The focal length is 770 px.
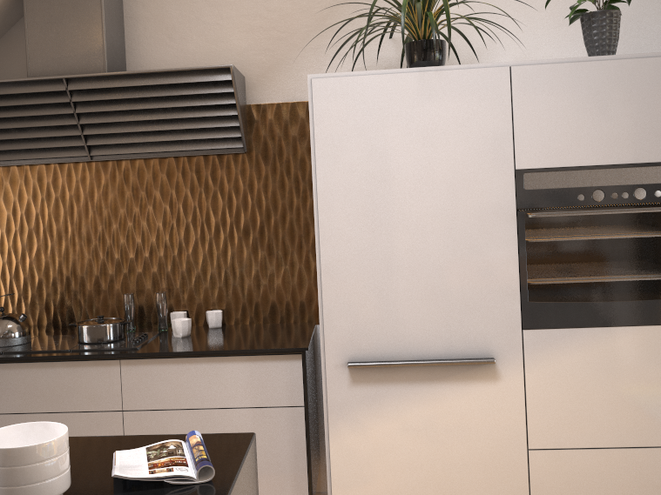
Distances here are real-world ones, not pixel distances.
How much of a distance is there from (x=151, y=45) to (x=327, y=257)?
5.02ft

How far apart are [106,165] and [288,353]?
1376mm

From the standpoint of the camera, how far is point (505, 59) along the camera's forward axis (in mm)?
3639

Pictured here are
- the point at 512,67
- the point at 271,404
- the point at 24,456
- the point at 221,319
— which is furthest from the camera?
the point at 221,319

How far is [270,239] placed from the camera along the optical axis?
147 inches

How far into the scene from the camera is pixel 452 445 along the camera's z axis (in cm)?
298

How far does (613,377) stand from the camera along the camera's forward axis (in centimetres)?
294

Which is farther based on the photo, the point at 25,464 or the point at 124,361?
the point at 124,361

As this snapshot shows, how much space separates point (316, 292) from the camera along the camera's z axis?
3.74 m

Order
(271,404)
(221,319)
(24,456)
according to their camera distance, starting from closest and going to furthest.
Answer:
(24,456), (271,404), (221,319)

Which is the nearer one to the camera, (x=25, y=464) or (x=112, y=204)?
(x=25, y=464)

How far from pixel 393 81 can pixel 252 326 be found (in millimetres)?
1425

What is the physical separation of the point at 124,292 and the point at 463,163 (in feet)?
6.01

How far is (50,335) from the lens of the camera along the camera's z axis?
11.9ft

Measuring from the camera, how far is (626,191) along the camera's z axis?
2.89 metres

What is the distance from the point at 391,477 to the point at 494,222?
1.04 metres

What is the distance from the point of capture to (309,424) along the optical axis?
3.20 m

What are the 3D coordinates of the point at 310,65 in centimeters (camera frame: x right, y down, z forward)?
(-10, -87, 367)

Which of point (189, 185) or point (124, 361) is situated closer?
point (124, 361)

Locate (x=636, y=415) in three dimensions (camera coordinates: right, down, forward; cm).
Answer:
(112, 62, 294)

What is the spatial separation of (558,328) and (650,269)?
394 mm

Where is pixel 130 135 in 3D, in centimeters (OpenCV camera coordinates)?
(-95, -53, 361)

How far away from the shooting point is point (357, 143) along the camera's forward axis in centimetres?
291
